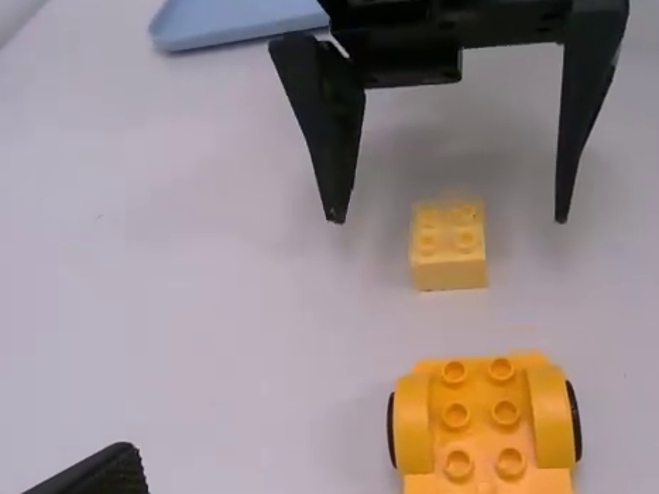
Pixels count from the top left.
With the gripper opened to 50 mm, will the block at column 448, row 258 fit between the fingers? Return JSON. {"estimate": true}
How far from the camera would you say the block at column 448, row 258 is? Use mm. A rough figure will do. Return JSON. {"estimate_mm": 229}
